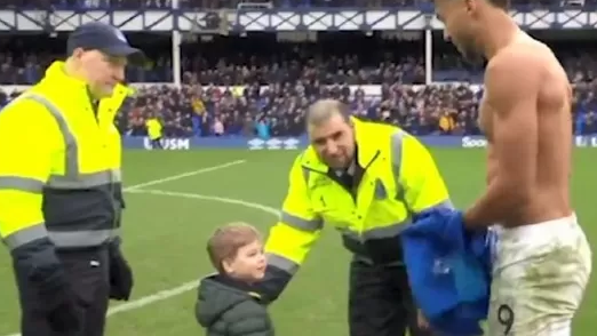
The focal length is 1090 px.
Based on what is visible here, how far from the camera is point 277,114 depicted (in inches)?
1473

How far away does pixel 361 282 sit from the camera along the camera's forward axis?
5.74 metres

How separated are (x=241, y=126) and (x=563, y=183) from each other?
34110 mm

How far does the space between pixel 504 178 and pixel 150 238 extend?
10.4 m

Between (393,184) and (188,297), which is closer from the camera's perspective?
(393,184)

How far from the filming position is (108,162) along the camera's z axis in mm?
5507

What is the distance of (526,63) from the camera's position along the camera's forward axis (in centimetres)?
371

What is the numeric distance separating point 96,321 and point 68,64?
1.37m

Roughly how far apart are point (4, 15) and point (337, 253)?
33.6m

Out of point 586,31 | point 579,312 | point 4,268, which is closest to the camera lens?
point 579,312

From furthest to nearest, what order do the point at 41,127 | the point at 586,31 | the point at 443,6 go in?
the point at 586,31 > the point at 41,127 > the point at 443,6

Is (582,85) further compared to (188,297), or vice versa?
(582,85)

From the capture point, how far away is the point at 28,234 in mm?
4891

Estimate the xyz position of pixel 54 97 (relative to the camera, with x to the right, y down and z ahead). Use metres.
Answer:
(-1.18, -0.34, 5.23)

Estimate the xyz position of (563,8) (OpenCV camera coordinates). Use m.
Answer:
(10.35, -6.24, 42.40)

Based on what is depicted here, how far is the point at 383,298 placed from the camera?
570 centimetres

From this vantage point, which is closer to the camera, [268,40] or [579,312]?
[579,312]

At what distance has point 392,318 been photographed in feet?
18.8

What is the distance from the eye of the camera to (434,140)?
118ft

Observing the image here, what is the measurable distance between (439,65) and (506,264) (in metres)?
41.3

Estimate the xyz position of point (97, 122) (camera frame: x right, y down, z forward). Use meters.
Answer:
(-1.00, -0.23, 5.43)

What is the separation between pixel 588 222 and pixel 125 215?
658cm

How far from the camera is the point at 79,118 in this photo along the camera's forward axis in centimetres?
529
